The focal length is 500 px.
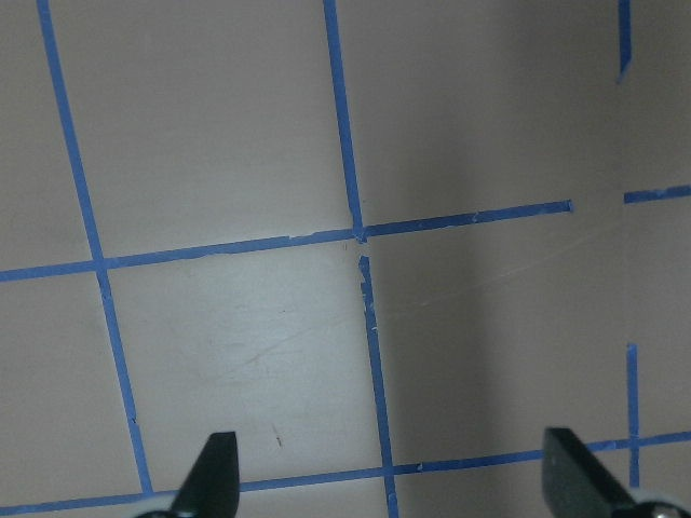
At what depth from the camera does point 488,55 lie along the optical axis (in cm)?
42.3

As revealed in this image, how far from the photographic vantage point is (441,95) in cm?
42.9

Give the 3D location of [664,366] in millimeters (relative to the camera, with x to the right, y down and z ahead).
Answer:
(298, 99, 470)

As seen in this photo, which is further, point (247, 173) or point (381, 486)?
point (381, 486)

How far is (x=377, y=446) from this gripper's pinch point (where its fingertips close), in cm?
35.1

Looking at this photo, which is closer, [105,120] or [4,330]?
[105,120]

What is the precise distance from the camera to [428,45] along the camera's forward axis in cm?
42.2

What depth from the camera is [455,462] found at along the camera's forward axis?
1.609ft

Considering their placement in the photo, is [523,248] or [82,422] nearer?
[523,248]

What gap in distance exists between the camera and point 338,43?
1.386ft

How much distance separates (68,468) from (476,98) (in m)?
0.524

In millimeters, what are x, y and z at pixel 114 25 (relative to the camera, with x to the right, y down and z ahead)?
(-197, -199, 422)

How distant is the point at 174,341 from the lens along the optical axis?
1.547 feet

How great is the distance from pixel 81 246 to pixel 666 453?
1.936 ft

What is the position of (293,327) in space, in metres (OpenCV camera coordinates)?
(-0.052, 0.062, 0.468)

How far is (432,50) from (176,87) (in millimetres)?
221

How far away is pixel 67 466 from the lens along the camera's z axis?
0.496 m

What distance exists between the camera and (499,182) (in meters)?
0.442

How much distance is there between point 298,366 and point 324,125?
223mm

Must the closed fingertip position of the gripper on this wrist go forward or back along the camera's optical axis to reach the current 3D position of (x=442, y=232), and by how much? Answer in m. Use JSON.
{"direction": "forward", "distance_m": 0.290}

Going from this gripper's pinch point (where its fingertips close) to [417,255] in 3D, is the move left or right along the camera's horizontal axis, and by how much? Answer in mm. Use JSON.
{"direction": "right", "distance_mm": 50}

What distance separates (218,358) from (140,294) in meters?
0.094

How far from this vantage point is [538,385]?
18.71 inches

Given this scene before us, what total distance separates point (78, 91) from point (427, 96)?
0.301 meters

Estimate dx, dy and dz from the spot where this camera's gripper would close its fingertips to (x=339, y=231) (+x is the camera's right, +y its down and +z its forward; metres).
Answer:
(-0.020, -0.084, 0.291)
